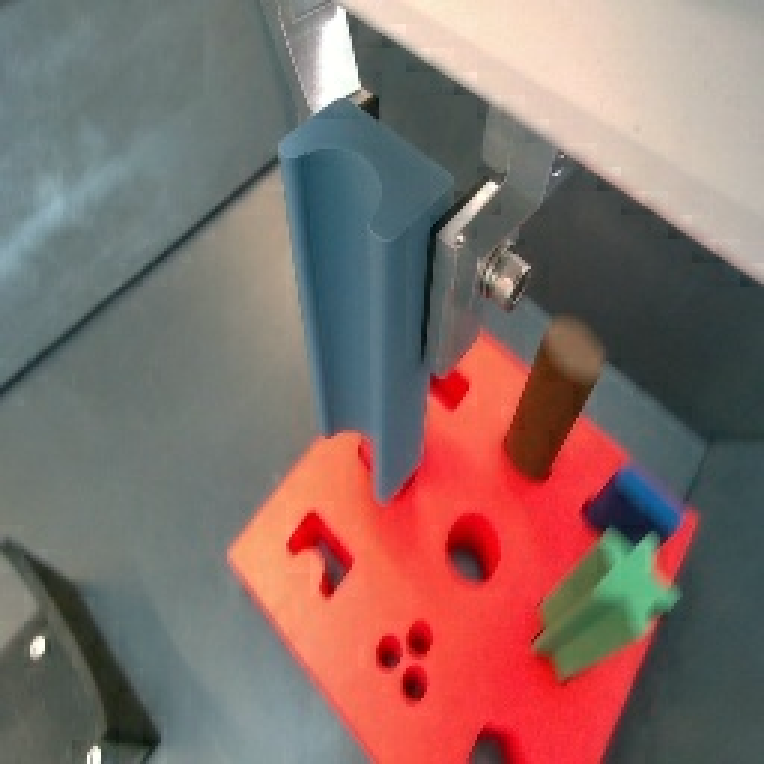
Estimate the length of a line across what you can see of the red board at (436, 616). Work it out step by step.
Real size ~ 19.0 cm
Edge pixels: (329, 696), (581, 509)
Apparent size = sqrt((581 - 329)**2 + (696 - 509)**2) = 314 px
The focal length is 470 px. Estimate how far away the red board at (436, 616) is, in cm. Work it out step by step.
Depth = focal length * real size / apparent size = 470 * 19.0 / 314 = 28.4 cm
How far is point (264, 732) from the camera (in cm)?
31.1
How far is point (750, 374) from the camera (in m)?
0.35
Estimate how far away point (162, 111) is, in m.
0.48
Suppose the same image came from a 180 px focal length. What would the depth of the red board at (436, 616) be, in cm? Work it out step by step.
Depth = focal length * real size / apparent size = 180 * 19.0 / 314 = 10.9 cm
